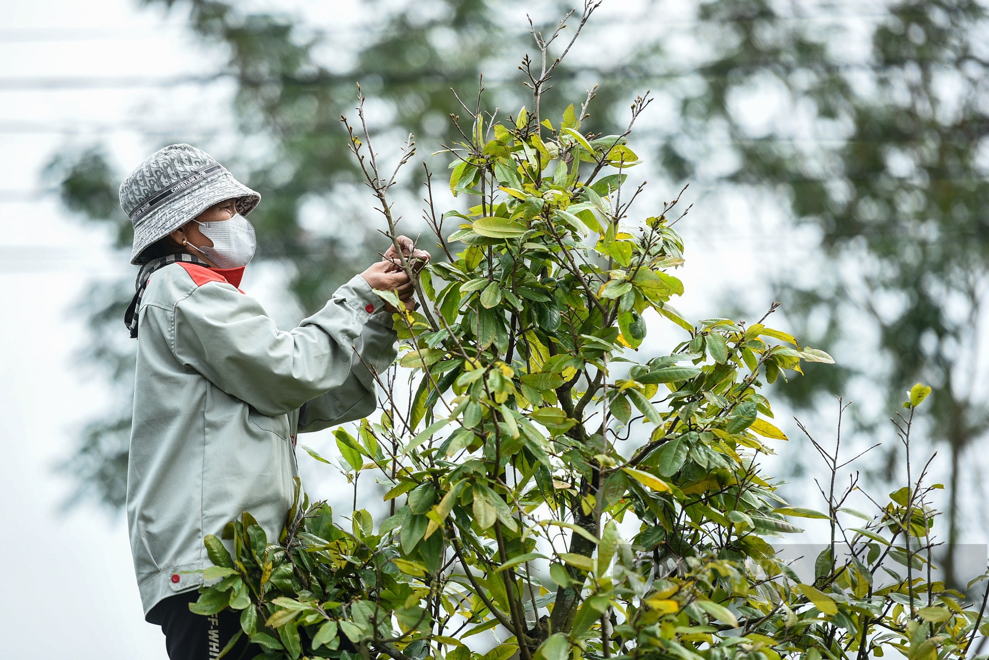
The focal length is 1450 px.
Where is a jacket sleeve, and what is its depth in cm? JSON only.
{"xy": [270, 350], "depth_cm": 270.9}
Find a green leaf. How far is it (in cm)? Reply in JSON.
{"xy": [668, 375], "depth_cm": 265.1}
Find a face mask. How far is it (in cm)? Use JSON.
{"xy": [228, 241], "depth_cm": 299.0}
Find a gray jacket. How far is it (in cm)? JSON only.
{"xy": [233, 410], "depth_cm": 276.2}
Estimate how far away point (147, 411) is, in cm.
279.0
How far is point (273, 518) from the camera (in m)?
2.79
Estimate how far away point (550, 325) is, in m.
2.74
